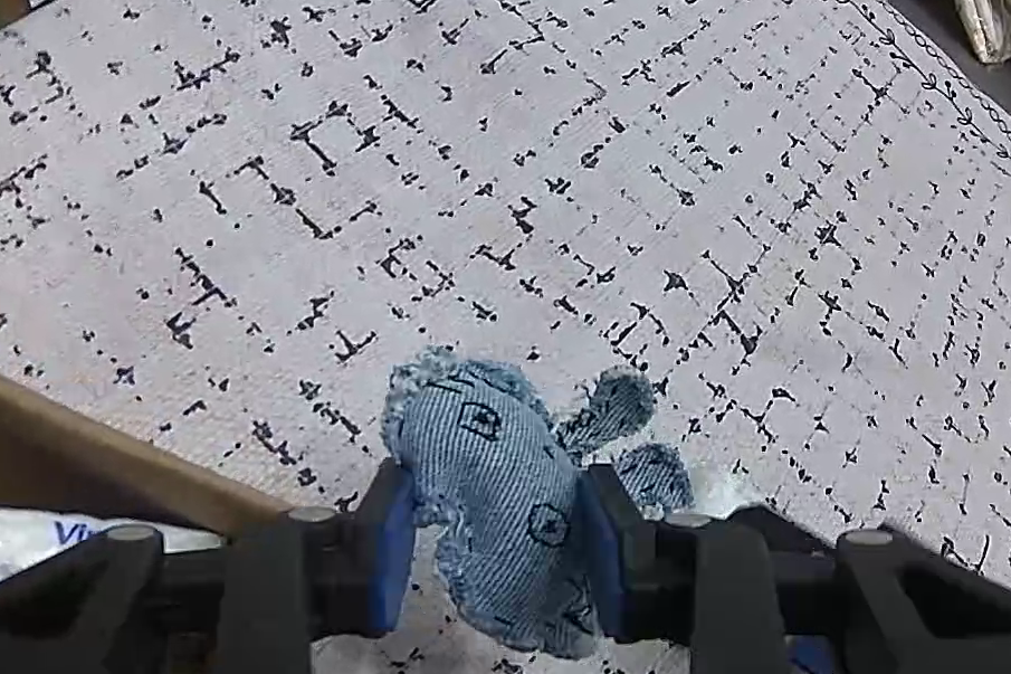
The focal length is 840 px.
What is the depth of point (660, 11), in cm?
40.9
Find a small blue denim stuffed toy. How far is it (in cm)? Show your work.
Position in the image: (495, 474)
Edge pixels: (478, 628), (525, 378)
Apparent span = √((525 − 478)² + (628 − 378)²) = 254 px
Real span ≈ 4.6 cm
Depth = focal length × real span / apparent span = 840 × 4.6 / 254 = 15.2 cm
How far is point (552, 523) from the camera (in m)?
0.136
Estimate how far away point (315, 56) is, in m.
0.310
